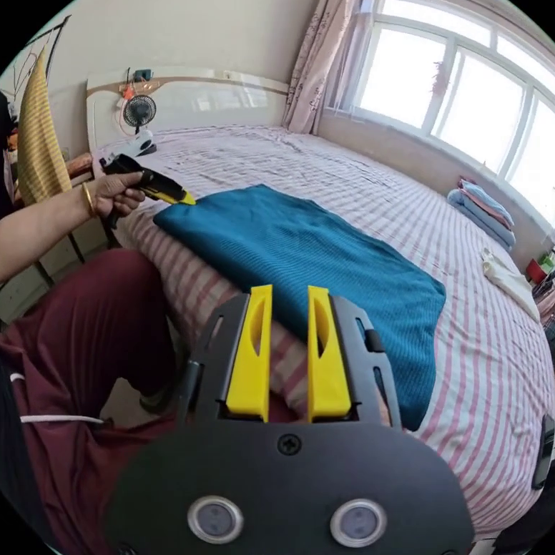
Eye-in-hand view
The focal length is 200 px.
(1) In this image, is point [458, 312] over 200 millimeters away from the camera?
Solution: Yes.
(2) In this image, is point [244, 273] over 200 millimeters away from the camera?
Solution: Yes.
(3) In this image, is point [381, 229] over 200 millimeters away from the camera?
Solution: Yes.
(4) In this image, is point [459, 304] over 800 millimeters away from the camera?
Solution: No.
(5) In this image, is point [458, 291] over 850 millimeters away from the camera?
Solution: No.
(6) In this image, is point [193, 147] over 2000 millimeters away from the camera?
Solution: No.
